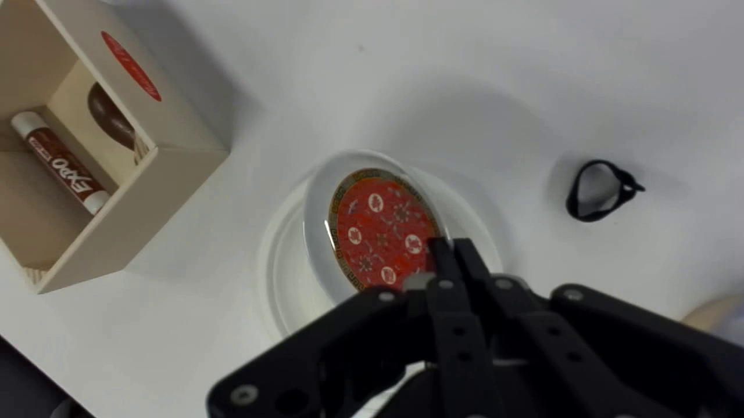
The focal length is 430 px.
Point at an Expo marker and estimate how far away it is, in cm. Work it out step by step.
Position in the image: (60, 162)
Edges: (48, 170), (70, 151)
Size in pixels = √((70 - 48)² + (170 - 151)²) = 29 px
Real size ≈ 1.9 cm
Depth = focal length · real size / size in pixels = 430 · 1.9 / 29 = 28.2 cm
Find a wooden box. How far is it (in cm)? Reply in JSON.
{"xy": [186, 174], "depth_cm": 26.0}
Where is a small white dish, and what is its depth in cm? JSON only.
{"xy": [378, 226], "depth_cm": 21.1}
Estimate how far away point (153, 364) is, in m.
0.319
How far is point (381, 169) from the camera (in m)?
0.211
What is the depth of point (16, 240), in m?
0.265
